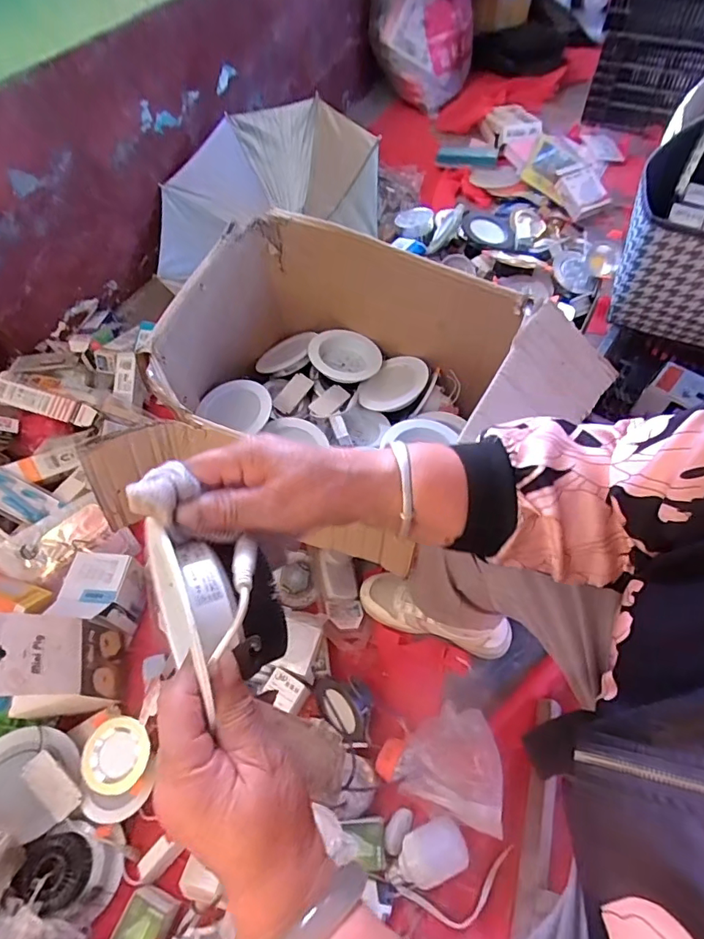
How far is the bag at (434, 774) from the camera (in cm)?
65.2
